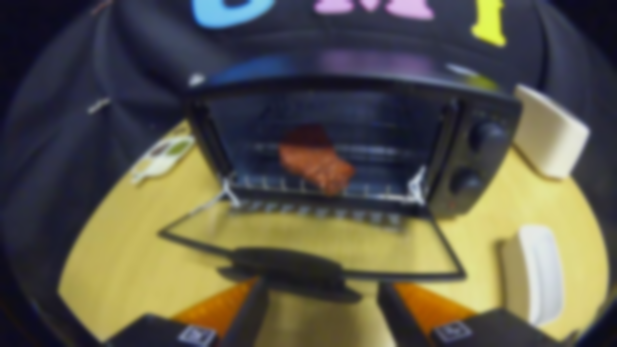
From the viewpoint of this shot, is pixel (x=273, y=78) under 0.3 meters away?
yes
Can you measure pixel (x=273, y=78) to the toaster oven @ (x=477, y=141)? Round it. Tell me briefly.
approx 0.19 meters
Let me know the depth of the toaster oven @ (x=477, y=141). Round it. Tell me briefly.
0.15 meters or so.
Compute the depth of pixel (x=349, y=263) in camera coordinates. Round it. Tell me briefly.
Its depth is about 0.22 meters.
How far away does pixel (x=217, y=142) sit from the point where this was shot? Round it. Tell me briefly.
Somewhere near 0.23 meters.
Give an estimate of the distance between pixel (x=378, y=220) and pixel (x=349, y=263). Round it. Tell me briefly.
About 0.07 meters, straight-line.
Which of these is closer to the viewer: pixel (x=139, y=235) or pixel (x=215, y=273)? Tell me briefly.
Closer: pixel (x=215, y=273)
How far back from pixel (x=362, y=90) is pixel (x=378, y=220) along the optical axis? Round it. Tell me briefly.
Just about 0.10 meters.
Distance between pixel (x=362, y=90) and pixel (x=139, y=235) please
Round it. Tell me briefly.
That's roughly 0.42 meters.
